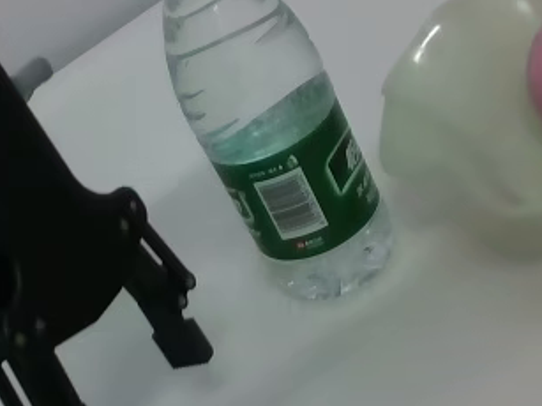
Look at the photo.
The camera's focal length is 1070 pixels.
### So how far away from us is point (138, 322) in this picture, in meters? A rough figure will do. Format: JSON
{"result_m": 0.52}

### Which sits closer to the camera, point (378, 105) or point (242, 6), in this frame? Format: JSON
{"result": "point (242, 6)"}

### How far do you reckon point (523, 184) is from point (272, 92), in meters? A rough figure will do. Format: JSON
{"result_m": 0.13}

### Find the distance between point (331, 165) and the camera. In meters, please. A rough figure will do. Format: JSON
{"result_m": 0.44}

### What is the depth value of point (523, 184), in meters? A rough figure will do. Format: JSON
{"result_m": 0.48}

